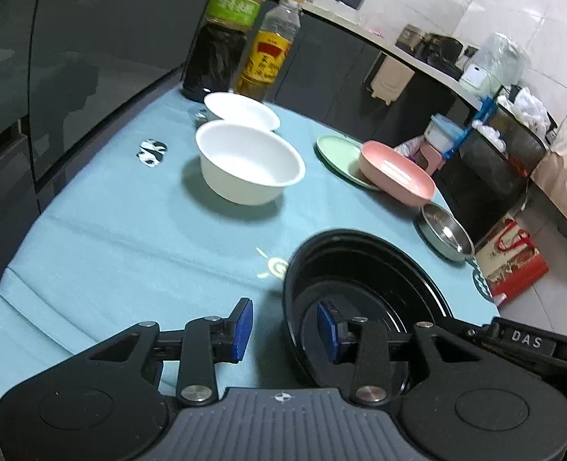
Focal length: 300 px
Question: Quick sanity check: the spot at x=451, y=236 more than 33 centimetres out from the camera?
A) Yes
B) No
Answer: A

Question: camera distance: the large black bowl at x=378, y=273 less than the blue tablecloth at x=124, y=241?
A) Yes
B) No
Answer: B

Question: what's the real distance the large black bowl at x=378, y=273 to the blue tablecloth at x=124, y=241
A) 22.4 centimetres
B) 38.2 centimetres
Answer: A

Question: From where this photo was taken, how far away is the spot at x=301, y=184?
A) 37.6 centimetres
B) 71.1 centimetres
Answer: A

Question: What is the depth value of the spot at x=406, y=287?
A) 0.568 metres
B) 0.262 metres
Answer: B

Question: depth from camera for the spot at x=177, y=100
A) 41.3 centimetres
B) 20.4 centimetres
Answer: A

